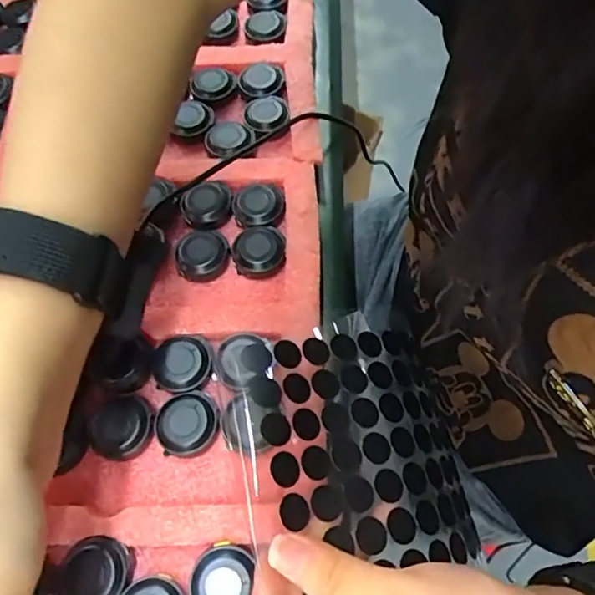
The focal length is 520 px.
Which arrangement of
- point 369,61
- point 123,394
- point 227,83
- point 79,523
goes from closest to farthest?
point 79,523
point 123,394
point 227,83
point 369,61

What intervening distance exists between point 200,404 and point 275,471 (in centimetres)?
6.0

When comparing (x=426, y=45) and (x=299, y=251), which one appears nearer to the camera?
(x=299, y=251)

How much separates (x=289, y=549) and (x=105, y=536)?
9.2 cm

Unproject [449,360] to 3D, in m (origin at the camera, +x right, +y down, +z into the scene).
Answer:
(0.095, 0.039, 0.324)

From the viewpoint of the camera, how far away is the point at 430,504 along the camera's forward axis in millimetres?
225

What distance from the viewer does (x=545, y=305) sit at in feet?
0.65

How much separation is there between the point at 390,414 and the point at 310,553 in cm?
7.5

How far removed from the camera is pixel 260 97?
337mm

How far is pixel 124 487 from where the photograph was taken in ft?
0.80

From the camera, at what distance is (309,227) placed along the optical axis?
0.956ft

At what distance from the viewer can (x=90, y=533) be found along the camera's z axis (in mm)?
227

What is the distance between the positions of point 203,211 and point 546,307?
186mm

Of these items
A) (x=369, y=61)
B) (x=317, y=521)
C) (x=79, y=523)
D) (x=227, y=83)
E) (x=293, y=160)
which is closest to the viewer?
(x=317, y=521)

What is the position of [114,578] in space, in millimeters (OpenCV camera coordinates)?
(-77, 119, 219)

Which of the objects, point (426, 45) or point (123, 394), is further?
point (426, 45)

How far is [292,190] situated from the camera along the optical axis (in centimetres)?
30.2

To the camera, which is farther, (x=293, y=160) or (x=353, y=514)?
(x=293, y=160)

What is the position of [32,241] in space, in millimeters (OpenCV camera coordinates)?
(-87, -18, 170)

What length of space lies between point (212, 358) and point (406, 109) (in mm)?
1281

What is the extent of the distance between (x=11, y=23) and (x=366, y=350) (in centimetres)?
36.2

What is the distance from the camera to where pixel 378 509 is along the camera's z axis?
21.2cm

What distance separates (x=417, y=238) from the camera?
0.33 metres
